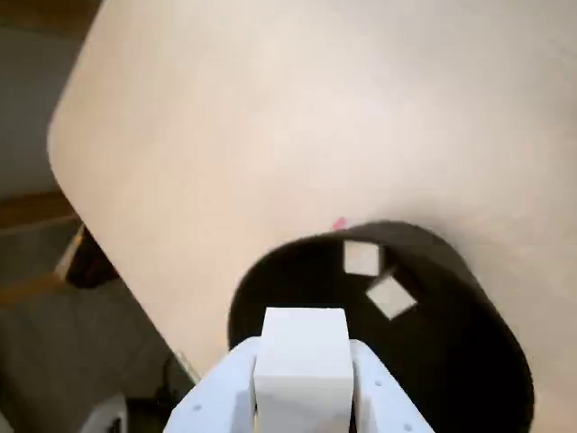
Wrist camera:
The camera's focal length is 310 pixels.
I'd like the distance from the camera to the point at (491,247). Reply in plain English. 19.8 cm from the camera.
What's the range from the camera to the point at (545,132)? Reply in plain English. 17.4 cm.
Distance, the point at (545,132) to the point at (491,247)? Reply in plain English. They're about 7.2 cm apart.
